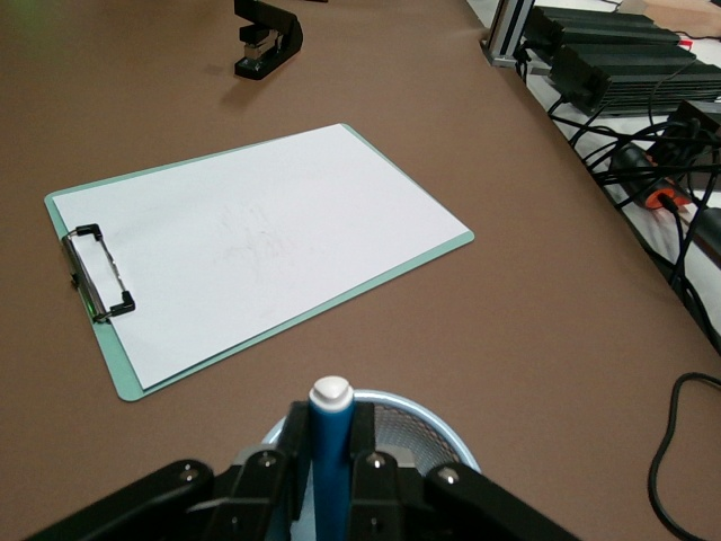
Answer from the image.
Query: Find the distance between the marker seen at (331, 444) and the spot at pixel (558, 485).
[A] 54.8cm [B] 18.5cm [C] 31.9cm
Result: B
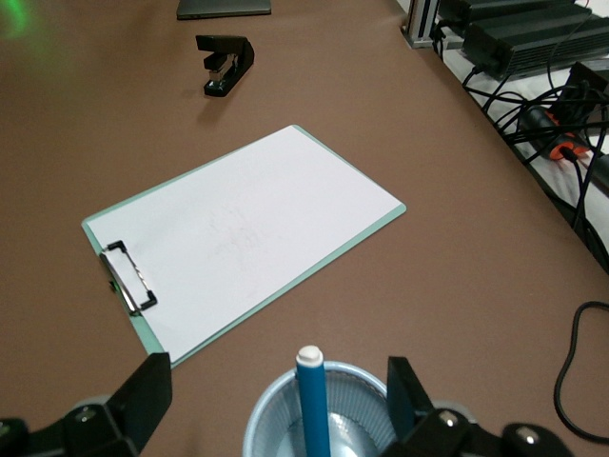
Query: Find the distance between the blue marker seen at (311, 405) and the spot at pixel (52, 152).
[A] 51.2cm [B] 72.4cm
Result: A
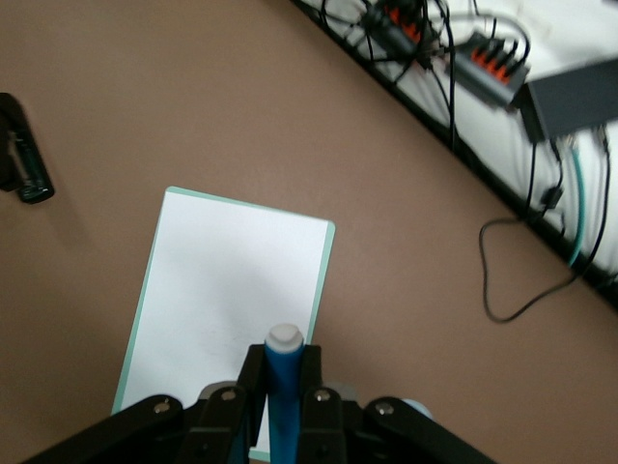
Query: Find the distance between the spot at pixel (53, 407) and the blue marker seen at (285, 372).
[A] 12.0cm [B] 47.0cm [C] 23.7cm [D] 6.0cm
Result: B
